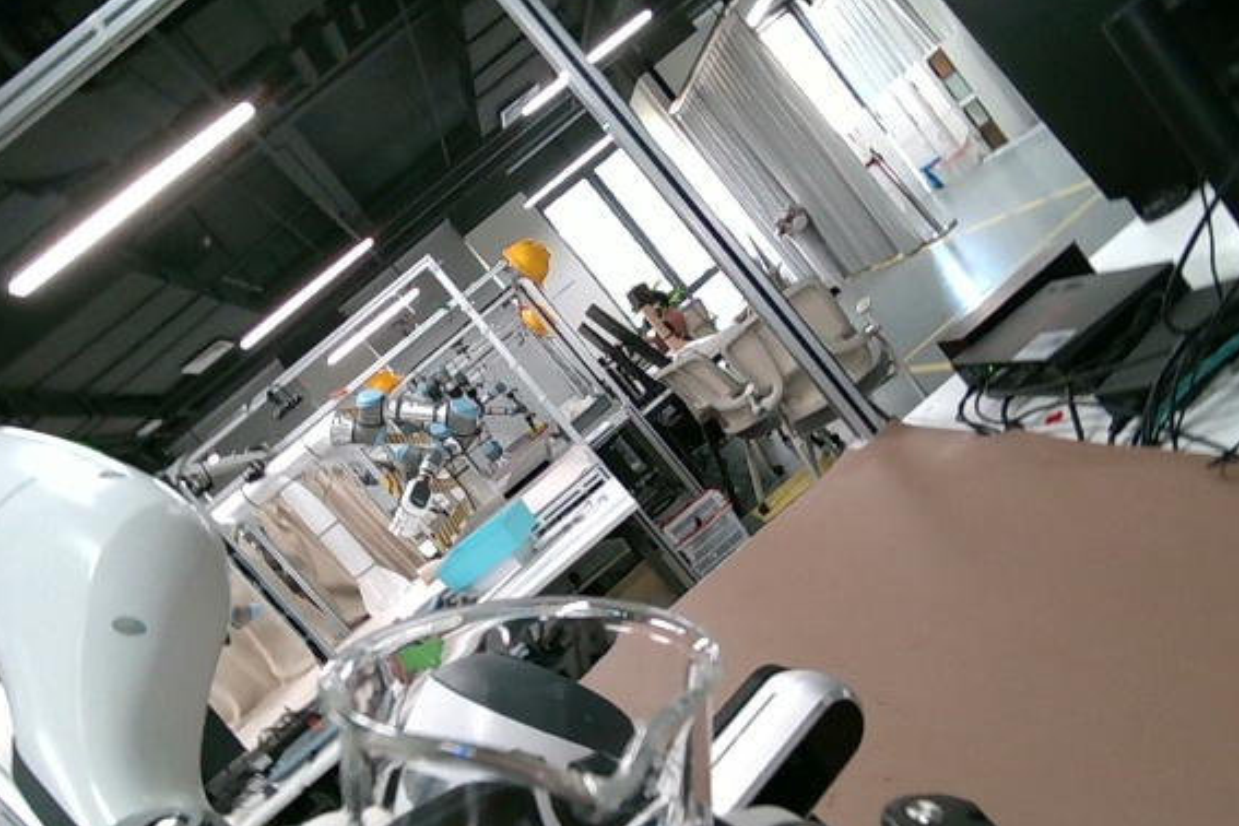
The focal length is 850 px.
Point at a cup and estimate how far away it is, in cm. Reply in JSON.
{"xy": [488, 807], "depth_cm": 9.3}
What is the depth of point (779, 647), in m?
0.93
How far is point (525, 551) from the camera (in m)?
2.70
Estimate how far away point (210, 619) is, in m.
0.41
